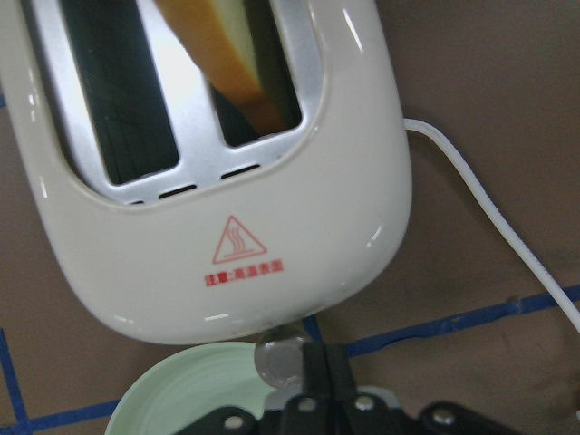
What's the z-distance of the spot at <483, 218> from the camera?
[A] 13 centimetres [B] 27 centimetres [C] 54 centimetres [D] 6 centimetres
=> [B] 27 centimetres
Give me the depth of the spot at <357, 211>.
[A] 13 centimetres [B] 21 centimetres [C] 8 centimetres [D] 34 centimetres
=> [A] 13 centimetres
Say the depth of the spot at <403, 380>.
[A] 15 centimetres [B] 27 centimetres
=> [B] 27 centimetres
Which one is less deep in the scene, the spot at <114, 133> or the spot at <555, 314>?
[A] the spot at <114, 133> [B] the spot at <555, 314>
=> [A] the spot at <114, 133>
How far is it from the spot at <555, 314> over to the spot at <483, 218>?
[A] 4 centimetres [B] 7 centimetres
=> [B] 7 centimetres
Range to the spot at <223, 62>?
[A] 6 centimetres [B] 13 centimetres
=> [B] 13 centimetres
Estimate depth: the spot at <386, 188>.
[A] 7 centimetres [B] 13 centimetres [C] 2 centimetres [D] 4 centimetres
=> [B] 13 centimetres
